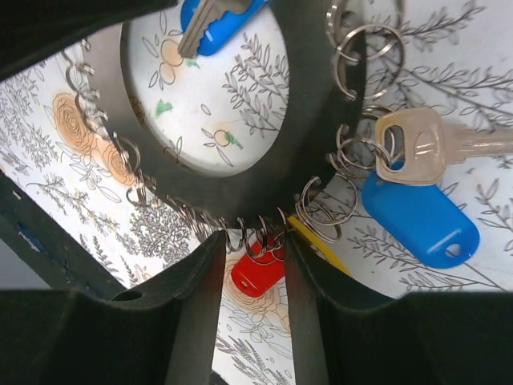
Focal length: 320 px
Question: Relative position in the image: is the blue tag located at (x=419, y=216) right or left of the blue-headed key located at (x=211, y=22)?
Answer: right

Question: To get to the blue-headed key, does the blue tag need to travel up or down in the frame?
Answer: up

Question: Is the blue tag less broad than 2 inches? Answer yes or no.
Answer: yes

